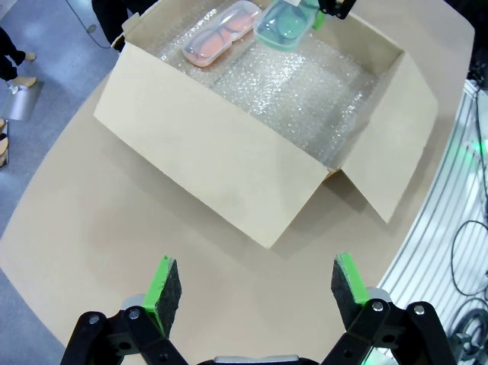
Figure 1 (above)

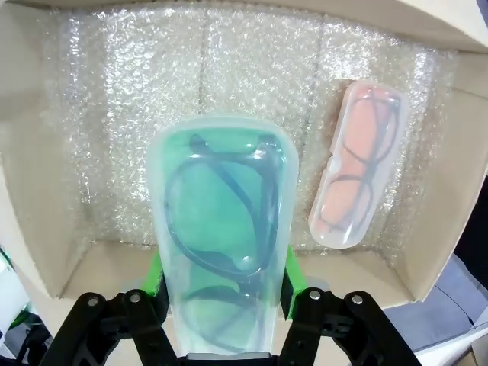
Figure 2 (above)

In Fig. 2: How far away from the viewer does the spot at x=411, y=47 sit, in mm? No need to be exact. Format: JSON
{"answer_mm": 194}
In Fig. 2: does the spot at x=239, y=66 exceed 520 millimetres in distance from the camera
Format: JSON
{"answer": false}
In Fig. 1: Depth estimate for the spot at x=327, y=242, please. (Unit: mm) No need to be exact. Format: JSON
{"answer_mm": 401}
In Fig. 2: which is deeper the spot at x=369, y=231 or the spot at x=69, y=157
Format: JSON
{"answer": "spot at x=369, y=231"}
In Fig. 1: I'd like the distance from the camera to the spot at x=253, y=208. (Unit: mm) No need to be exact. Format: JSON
{"answer_mm": 347}
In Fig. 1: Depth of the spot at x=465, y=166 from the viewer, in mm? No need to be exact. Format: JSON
{"answer_mm": 572}
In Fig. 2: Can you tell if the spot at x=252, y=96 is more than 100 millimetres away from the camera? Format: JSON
{"answer": true}
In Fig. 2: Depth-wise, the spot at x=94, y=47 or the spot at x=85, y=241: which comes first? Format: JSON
{"answer": "spot at x=94, y=47"}
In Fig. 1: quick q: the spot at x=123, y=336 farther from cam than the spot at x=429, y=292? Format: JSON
{"answer": false}
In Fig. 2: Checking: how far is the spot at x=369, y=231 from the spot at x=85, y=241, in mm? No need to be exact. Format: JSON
{"answer_mm": 316}
